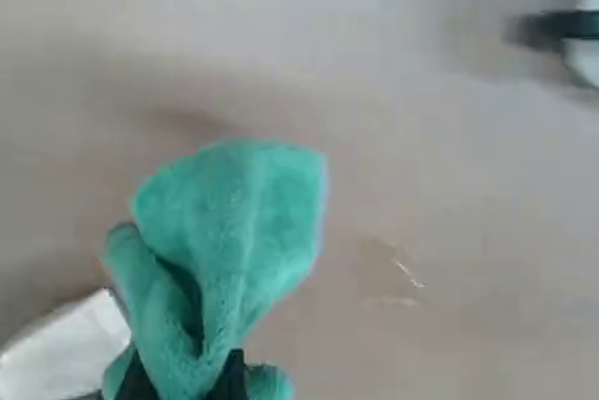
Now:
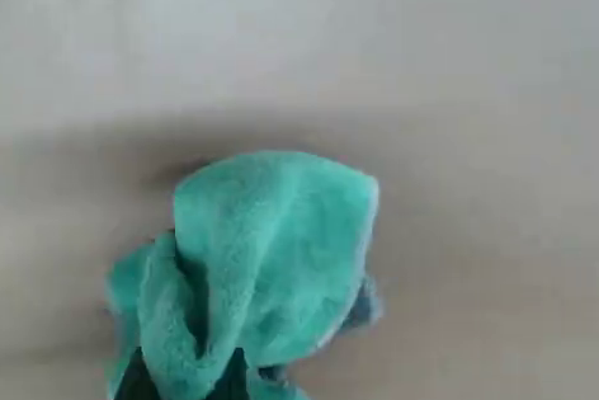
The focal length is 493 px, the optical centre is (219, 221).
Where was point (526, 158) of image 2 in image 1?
[544, 254]
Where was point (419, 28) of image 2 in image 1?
[527, 177]
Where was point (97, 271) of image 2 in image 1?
[319, 231]
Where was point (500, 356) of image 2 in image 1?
[484, 346]
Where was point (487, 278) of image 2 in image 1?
[498, 305]
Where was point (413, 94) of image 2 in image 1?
[509, 205]
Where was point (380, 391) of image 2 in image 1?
[418, 342]
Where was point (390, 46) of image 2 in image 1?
[511, 179]
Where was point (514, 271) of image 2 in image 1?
[512, 306]
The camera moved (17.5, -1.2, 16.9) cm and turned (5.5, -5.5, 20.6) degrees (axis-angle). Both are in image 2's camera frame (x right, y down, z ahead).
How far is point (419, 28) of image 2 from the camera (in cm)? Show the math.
In image 1: (527, 177)
Lens distortion: small
With the camera's turn undone = (527, 177) rotated by (-5.5, 5.5, -20.6) degrees = (561, 103)
Disparity in x = 561 - 419 = 142 px
Pixels from centre = 561 - 219 = 342 px
Depth = (focal length * move right - pixels from centre * move ahead) / disparity = (493 * 17.5 - 342 * 16.9) / 142 = (8627.5 - 5779.8) / 142 = 2847.7 / 142 = 20.1 cm
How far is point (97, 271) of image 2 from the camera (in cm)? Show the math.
In image 1: (319, 231)
Lens distortion: small
With the camera's turn undone = (319, 231) rotated by (-5.5, 5.5, -20.6) degrees = (374, 233)
Disparity in x = 374 - 97 = 277 px
Pixels from centre = 374 - 219 = 155 px
Depth = (focal length * move right - pixels from centre * move ahead) / disparity = (493 * 17.5 - 155 * 16.9) / 277 = (8627.5 - 2619.5) / 277 = 6008 / 277 = 21.7 cm
